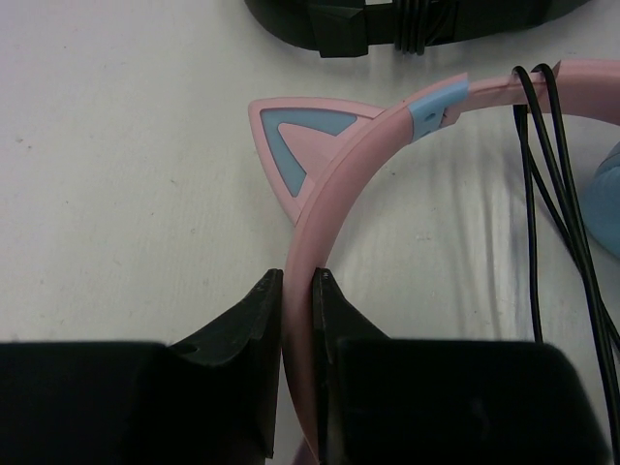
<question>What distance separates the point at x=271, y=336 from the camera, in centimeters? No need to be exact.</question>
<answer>about 11 centimeters</answer>
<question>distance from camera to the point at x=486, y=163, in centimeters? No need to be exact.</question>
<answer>about 17 centimeters</answer>
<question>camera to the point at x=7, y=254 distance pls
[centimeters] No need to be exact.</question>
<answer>about 19 centimeters</answer>
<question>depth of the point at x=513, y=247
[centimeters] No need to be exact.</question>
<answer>about 16 centimeters</answer>
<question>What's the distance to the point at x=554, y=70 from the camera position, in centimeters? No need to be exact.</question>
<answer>about 13 centimeters</answer>
